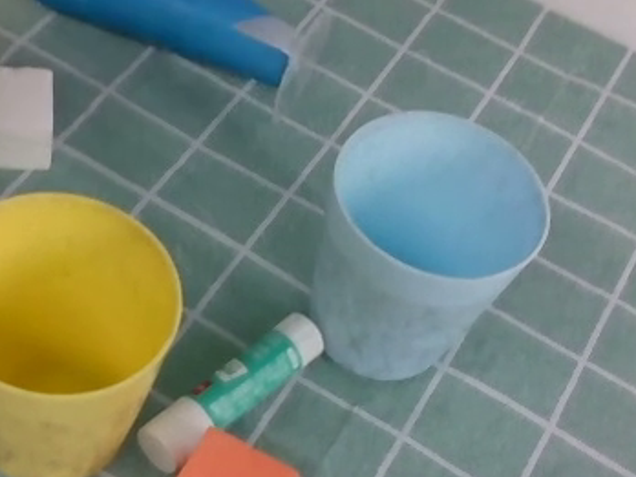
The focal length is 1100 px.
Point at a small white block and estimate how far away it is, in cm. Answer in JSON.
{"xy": [19, 143], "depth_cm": 47.2}
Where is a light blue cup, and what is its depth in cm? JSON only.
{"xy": [435, 212], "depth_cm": 44.1}
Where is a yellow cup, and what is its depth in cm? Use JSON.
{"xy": [55, 298], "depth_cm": 40.0}
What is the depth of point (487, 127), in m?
0.55
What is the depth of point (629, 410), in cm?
46.7
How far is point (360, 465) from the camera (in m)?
0.43
